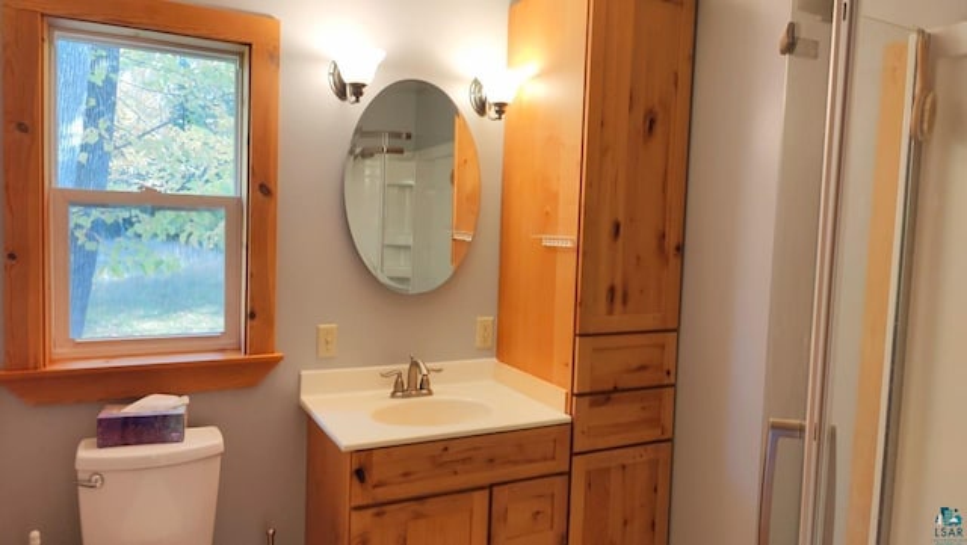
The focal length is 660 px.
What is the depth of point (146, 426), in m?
1.93
